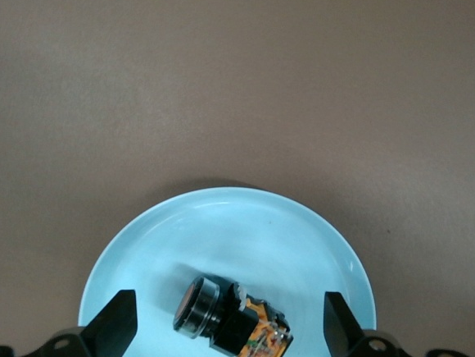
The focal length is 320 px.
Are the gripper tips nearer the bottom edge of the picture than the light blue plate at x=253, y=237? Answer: Yes
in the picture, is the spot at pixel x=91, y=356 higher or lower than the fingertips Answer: Lower
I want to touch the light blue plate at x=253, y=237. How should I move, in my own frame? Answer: Right: 1.3 centimeters / up: 2.6 centimeters / forward: 4.7 centimeters
